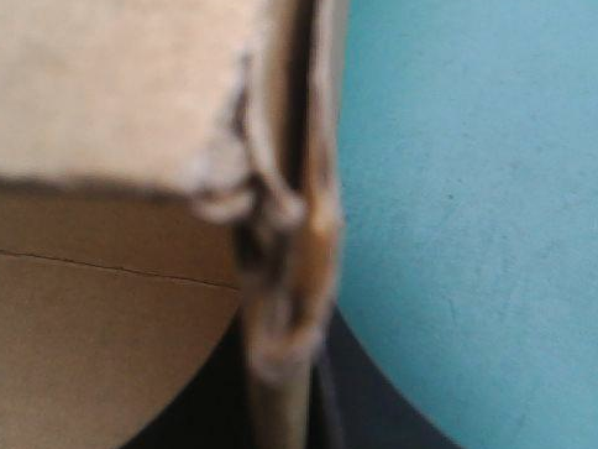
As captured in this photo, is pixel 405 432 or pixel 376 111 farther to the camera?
pixel 376 111

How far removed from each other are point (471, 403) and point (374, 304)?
5.9cm

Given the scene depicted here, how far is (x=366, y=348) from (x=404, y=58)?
0.15 meters

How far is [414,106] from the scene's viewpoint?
0.31m

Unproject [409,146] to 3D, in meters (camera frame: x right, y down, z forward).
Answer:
(0.056, -0.039, 0.307)

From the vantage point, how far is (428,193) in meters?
0.30

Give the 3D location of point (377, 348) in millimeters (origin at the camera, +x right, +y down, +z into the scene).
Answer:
(36, 57, 291)

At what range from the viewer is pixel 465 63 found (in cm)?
31.0

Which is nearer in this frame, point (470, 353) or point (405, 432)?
point (405, 432)

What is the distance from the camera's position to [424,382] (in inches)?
11.18

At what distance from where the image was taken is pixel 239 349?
9.7 centimetres

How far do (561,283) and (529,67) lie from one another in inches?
4.20

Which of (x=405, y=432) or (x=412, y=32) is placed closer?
(x=405, y=432)

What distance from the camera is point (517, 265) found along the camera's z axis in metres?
0.29

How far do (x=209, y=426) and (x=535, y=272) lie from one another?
0.24 metres

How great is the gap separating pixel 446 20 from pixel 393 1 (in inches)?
1.20

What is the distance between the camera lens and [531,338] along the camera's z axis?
0.918ft

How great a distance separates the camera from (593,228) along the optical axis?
0.28m

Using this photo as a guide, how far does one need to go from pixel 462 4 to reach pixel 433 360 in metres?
0.18

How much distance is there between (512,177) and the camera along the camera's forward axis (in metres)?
0.29

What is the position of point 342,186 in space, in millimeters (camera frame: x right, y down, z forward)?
(22, -19, 309)
